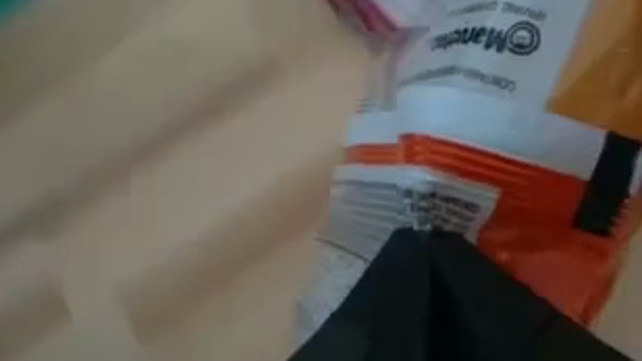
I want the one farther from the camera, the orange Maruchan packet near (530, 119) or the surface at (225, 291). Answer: The surface at (225, 291)
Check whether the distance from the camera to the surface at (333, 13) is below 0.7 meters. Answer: Yes
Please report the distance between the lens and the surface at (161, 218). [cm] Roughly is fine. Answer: 32 centimeters
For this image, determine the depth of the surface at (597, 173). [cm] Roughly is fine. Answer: 10 centimeters
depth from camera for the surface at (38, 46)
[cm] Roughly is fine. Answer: 36 centimeters
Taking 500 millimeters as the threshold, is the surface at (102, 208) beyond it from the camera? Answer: No
